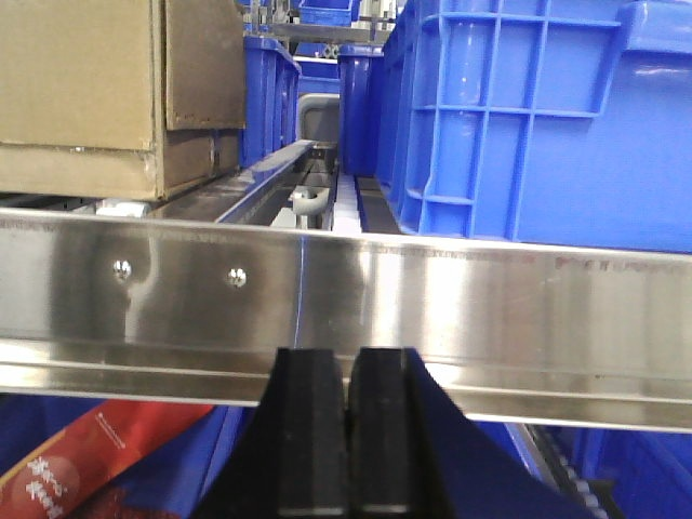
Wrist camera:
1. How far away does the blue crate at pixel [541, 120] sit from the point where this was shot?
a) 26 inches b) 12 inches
b)
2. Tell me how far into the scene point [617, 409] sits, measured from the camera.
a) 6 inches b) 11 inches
b)
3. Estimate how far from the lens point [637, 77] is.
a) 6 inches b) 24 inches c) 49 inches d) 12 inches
d)
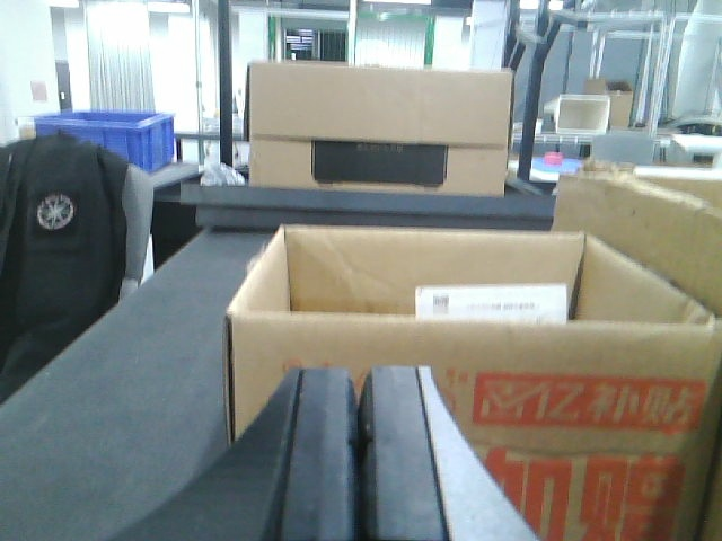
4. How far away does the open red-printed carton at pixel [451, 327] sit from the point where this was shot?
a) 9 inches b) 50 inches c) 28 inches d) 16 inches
a)
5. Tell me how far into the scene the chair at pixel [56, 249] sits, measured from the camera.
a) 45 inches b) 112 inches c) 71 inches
a)
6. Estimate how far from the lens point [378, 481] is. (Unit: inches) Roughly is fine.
3 inches.
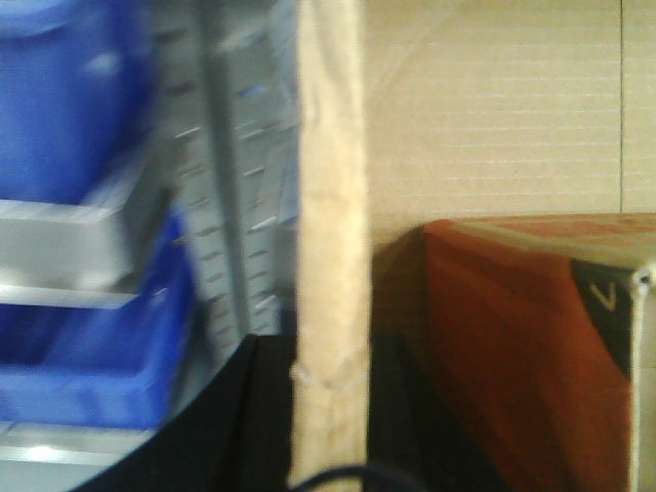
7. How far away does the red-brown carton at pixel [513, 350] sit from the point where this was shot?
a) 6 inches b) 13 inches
a)
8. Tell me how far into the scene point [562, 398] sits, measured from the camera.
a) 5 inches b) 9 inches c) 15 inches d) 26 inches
a)
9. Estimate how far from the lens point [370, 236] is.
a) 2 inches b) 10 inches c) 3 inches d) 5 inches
b)
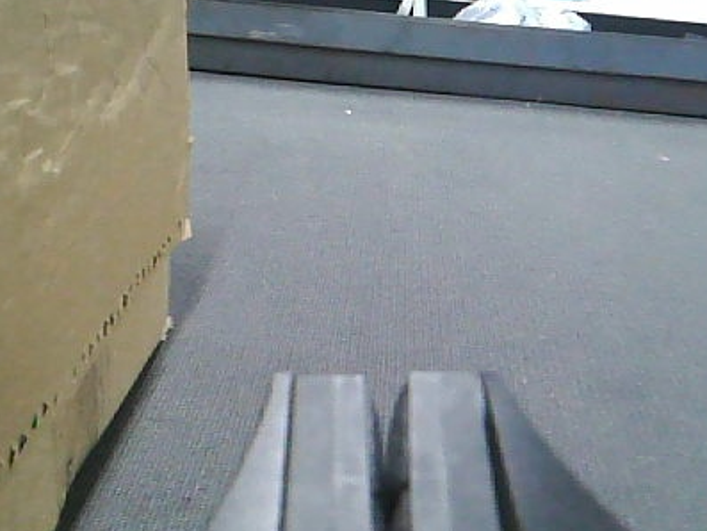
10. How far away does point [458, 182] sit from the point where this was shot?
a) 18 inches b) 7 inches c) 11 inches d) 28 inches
d)
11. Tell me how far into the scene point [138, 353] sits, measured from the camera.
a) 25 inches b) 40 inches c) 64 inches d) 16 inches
d)
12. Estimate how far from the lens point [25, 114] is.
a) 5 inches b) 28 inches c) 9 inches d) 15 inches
c)
